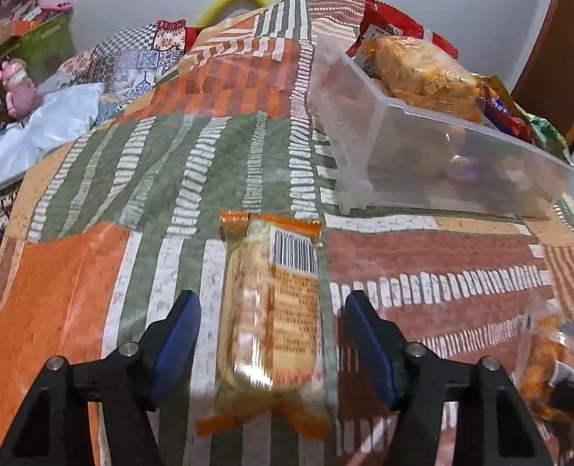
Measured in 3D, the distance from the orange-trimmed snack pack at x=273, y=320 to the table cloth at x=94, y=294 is 89 mm.
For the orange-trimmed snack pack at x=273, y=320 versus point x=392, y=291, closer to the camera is the orange-trimmed snack pack at x=273, y=320.
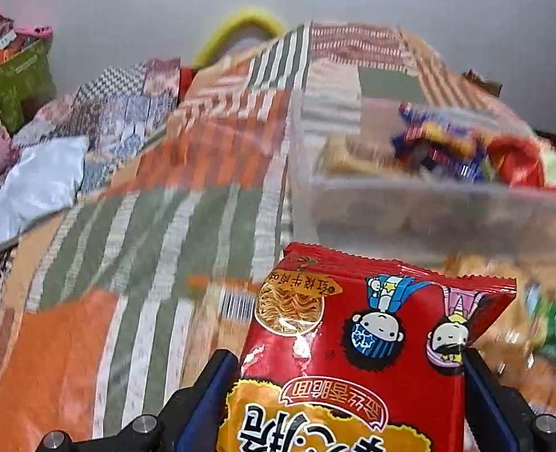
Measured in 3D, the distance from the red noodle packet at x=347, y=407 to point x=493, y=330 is 114 mm.
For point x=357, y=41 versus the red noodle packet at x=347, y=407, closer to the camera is the red noodle packet at x=347, y=407.
